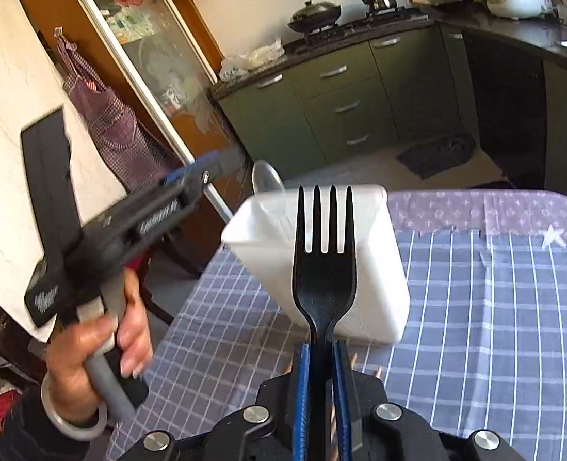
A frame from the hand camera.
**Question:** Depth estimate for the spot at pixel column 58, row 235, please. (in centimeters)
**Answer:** Depth: 14.5 cm.

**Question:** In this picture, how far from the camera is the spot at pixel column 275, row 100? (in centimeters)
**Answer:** Depth: 166.1 cm.

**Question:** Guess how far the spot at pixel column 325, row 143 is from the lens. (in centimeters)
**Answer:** The spot at pixel column 325, row 143 sits about 182.5 cm away.

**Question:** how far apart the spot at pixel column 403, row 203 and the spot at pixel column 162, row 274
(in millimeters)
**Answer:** About 1925 mm apart.

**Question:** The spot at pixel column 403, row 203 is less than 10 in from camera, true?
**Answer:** nope

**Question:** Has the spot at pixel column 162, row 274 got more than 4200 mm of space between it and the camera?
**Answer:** nope

